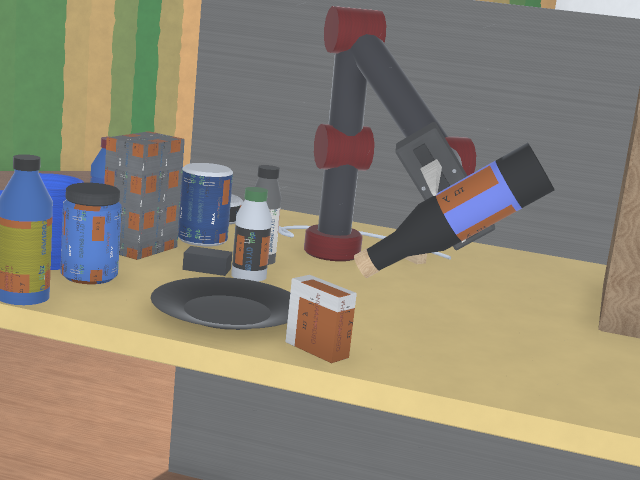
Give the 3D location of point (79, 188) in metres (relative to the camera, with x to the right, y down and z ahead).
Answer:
(-0.298, -0.064, 1.268)

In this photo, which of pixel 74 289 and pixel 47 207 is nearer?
pixel 47 207

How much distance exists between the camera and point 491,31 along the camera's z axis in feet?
5.645

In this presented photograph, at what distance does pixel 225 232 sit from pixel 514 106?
566mm

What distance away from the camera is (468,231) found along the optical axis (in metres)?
1.125

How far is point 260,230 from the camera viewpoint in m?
1.340

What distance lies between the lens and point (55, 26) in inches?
174.48

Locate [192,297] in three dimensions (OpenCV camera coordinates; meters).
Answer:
(-0.156, 0.070, 1.256)

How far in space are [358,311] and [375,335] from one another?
0.269ft

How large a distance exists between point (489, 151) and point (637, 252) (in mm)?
531

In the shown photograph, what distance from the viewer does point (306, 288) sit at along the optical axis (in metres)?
1.122

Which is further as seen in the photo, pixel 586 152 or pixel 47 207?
pixel 586 152

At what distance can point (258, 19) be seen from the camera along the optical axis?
1.829 m

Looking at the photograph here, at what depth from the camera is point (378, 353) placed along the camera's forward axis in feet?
3.784

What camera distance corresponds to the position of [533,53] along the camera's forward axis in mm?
1709

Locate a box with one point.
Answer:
[146, 190]

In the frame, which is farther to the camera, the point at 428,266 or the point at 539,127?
the point at 539,127

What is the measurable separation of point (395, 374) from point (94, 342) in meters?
0.341
